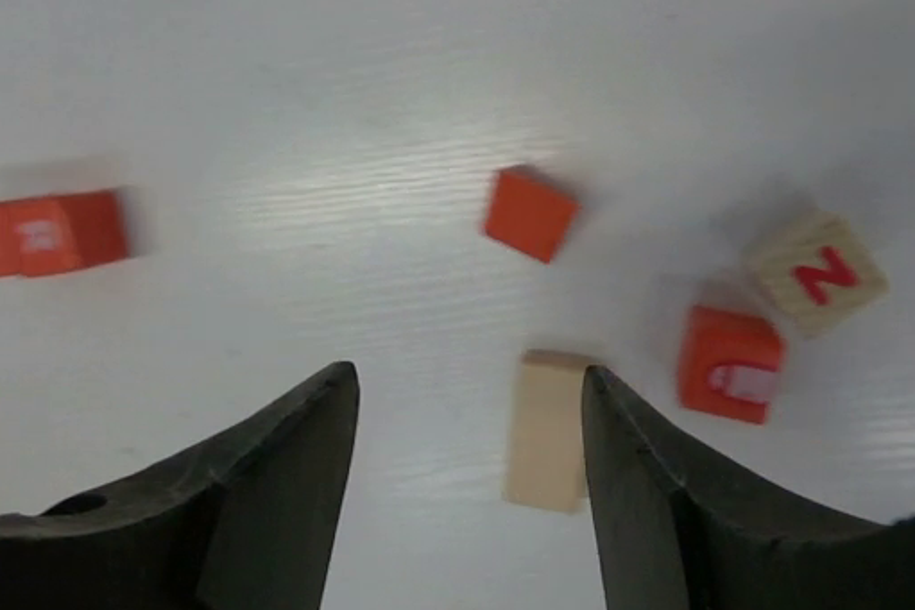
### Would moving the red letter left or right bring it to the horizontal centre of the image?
left

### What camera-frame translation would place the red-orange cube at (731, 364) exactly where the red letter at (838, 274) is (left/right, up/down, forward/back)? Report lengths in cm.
right 3.0, up 2.9, back 1.2

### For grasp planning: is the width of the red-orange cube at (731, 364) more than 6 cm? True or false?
false

